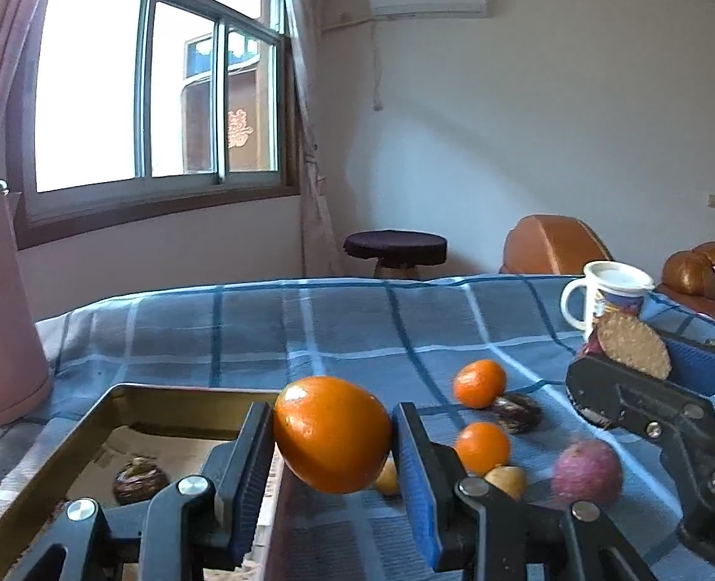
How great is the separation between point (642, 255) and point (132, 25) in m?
3.191

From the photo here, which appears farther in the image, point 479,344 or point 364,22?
point 364,22

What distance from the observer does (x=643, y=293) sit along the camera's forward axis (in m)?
0.378

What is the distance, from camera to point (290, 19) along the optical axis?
1.945 m

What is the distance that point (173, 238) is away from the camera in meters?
1.438

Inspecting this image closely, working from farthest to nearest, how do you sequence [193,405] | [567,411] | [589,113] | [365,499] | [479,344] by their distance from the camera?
1. [589,113]
2. [479,344]
3. [567,411]
4. [193,405]
5. [365,499]

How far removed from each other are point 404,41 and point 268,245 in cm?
170.8

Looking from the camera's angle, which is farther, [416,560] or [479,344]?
[479,344]

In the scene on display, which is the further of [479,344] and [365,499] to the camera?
[479,344]

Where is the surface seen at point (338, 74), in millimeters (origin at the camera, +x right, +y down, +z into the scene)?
(-111, -1561, 2461)

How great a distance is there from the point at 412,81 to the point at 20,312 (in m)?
2.628

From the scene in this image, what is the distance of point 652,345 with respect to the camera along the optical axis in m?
0.109

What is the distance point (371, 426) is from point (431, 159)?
2596 millimetres

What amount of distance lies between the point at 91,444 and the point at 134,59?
1.582 metres

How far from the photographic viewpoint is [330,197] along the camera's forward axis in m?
2.745

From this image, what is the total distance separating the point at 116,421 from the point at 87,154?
1.267 metres

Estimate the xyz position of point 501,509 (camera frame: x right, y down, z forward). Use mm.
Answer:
(31, 45, 67)

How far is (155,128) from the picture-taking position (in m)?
1.370

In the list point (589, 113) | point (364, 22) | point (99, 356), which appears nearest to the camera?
point (99, 356)

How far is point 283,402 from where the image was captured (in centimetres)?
11.1

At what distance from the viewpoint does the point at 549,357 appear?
1.341 feet

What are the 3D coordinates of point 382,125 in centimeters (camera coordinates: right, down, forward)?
(18.4, -114.4, 250.1)

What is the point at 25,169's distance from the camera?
2.515ft
